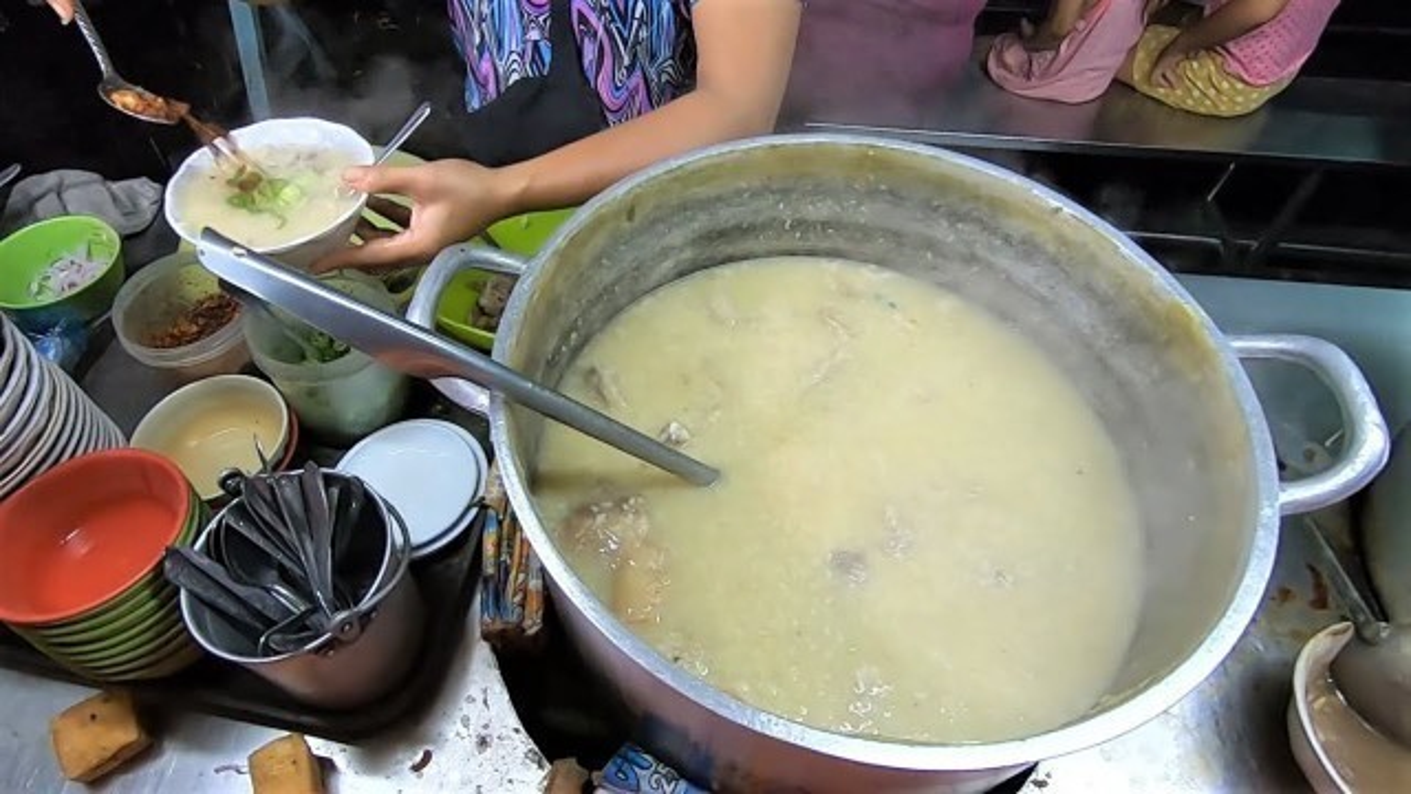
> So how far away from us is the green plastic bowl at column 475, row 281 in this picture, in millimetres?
1159mm
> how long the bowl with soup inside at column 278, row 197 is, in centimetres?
15.1cm
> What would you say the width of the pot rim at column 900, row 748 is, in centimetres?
40.4cm
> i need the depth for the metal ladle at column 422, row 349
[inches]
31.2in
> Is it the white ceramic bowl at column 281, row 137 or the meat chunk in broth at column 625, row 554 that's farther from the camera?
the white ceramic bowl
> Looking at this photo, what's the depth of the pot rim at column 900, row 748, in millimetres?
721mm
